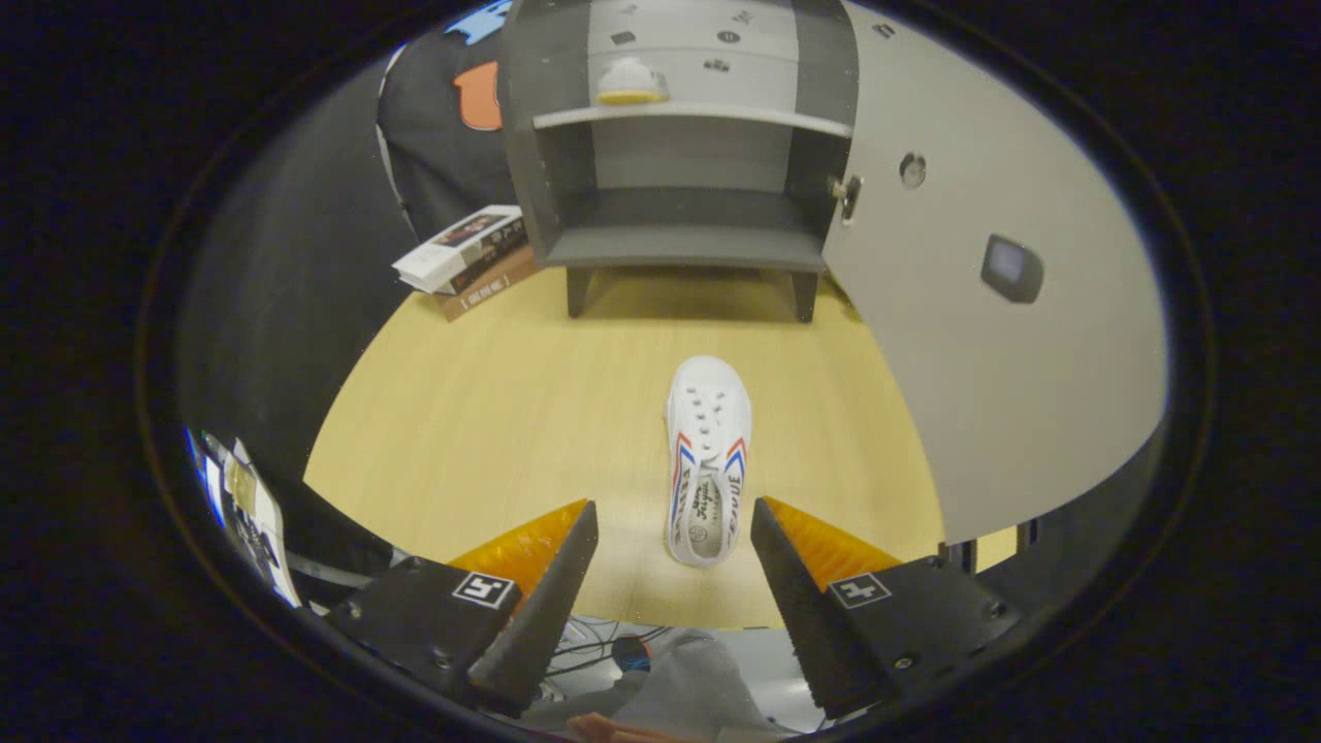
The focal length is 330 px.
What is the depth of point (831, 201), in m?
0.34
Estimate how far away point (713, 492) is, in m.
0.27
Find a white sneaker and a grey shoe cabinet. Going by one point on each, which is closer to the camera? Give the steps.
White sneaker: at (706, 453), depth ≈ 28.4 cm
Grey shoe cabinet: at (675, 155), depth ≈ 48.6 cm
Comparison: 28.4 < 48.6
Closer: white sneaker
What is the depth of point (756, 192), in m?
0.54
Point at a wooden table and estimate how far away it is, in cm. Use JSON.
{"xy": [495, 414], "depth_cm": 36.4}
